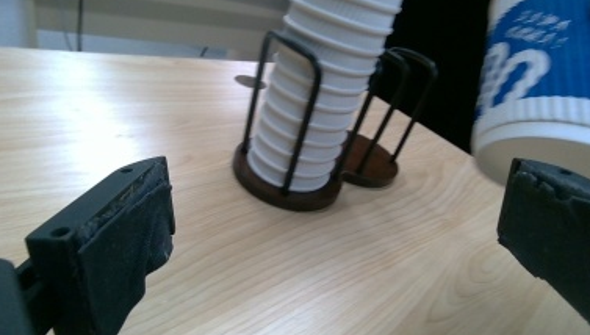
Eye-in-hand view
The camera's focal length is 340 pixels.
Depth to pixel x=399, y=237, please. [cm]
30.3
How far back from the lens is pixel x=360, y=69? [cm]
24.6
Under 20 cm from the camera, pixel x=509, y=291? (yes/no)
No
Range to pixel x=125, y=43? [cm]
145.0
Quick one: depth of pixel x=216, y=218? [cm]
25.7
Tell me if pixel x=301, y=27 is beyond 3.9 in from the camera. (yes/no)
Yes
